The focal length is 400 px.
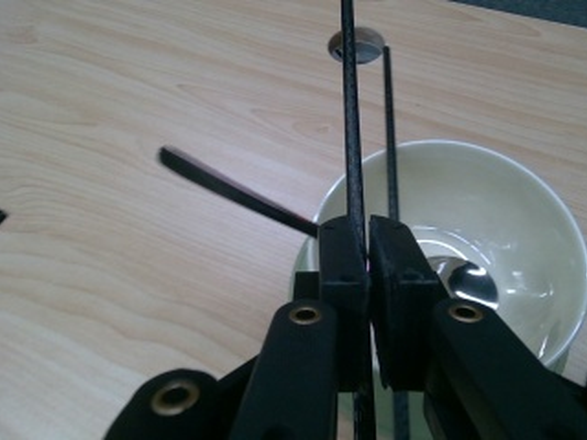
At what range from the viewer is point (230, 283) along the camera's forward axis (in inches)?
10.04

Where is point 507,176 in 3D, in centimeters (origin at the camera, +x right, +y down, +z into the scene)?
(10.6, -2.1, 18.9)

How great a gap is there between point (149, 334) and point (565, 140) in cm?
30.7

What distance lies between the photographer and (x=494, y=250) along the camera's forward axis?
0.697ft

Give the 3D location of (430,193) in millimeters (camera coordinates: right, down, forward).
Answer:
(76, -15, 216)

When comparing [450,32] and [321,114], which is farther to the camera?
[450,32]

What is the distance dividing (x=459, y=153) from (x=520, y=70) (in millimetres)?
167

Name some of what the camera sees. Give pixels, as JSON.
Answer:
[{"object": "spoon", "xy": [241, 197]}]

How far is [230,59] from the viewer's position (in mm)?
356

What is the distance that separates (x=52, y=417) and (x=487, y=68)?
1.247 feet

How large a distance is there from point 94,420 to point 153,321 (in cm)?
5.9

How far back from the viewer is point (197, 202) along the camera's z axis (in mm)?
288

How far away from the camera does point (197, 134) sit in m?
0.32

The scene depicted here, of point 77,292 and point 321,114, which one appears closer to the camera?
point 77,292

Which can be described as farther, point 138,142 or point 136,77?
point 136,77

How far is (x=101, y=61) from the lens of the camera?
1.242 feet

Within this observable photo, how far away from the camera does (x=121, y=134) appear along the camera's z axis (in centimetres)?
33.1

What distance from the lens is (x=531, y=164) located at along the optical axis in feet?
0.86
